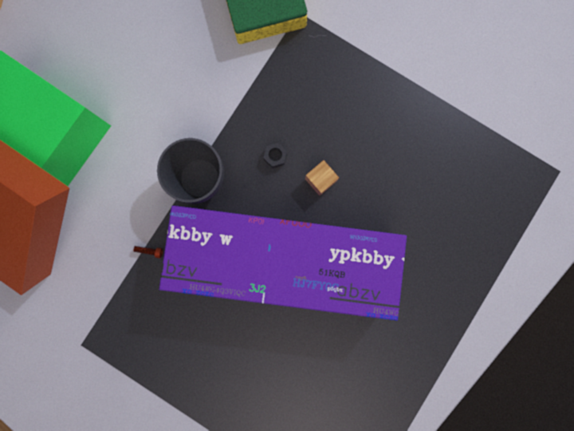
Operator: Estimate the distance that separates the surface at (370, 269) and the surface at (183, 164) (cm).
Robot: 18.8
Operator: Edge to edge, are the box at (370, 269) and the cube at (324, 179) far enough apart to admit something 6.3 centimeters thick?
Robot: No.
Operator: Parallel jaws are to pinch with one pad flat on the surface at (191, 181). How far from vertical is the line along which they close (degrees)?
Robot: 0
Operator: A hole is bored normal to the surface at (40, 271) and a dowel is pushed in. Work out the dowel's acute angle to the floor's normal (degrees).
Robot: 90
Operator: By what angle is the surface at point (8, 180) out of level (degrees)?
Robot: 51
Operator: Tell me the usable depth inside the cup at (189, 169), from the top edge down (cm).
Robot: 4.2
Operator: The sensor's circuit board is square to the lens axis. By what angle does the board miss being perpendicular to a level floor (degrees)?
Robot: 86
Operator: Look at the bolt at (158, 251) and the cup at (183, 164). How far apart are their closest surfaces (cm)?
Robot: 5.0
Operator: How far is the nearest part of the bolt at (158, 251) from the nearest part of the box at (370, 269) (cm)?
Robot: 1.6
